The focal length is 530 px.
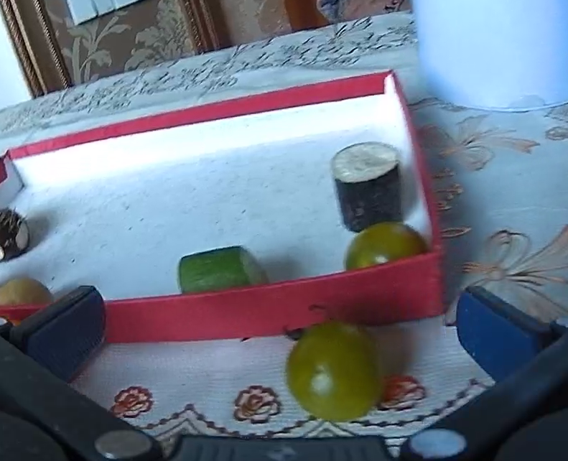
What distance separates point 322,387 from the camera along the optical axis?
0.166 metres

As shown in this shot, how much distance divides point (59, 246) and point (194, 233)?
9.6 centimetres

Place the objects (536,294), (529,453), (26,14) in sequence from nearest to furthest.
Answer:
(529,453) < (536,294) < (26,14)

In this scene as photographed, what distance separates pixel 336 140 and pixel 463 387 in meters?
0.204

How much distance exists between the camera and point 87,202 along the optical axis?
361 mm

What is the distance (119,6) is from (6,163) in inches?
26.87

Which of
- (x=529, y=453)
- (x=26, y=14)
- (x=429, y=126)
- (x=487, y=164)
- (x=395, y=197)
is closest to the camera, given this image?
(x=529, y=453)

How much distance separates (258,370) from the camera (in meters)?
0.207

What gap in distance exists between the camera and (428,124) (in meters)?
0.337

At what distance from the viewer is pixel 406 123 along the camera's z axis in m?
0.296

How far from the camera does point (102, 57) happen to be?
971 mm

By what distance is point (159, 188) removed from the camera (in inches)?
13.78

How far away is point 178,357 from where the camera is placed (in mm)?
221

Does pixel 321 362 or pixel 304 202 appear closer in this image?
pixel 321 362

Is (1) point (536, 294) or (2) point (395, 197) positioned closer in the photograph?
(1) point (536, 294)

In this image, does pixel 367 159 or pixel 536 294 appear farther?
pixel 367 159

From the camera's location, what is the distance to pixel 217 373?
21.0 cm

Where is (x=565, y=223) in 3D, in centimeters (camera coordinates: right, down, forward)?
(13.0, 0.0, 22.5)

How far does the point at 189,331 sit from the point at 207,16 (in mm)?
1009

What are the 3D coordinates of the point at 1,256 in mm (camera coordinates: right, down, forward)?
(-181, 21, 311)

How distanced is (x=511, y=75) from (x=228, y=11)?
964 millimetres

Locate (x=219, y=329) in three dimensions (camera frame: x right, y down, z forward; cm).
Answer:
(-2.6, 4.1, 21.7)
